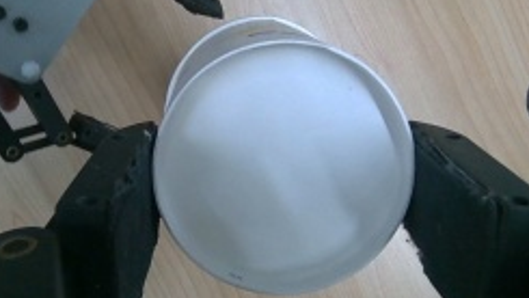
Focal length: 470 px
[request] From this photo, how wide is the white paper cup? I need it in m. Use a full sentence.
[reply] The white paper cup is approximately 0.051 m in width.
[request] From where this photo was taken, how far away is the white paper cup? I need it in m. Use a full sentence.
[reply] The z-distance from the camera to the white paper cup is 0.092 m.
